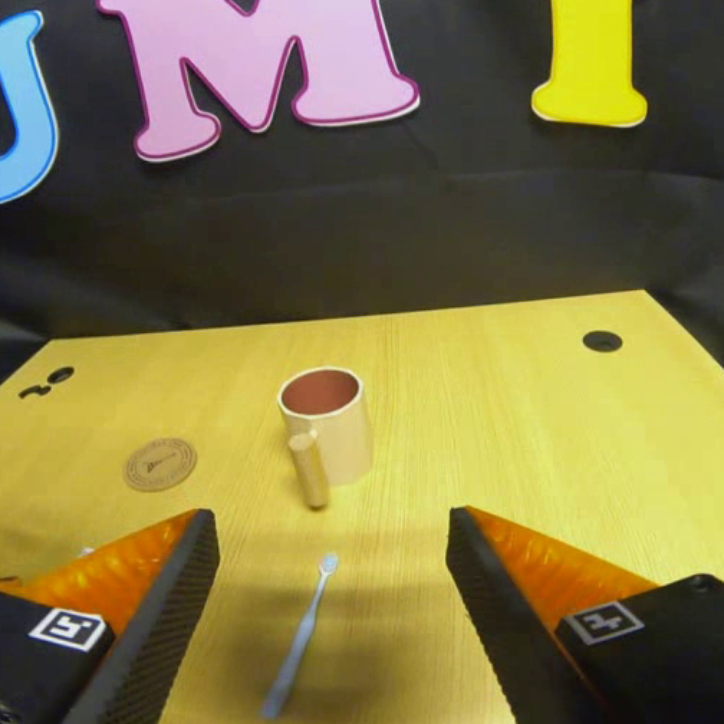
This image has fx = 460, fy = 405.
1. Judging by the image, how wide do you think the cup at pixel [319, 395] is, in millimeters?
My estimate is 65 mm.
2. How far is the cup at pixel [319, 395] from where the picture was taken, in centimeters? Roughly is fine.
43 cm, roughly.
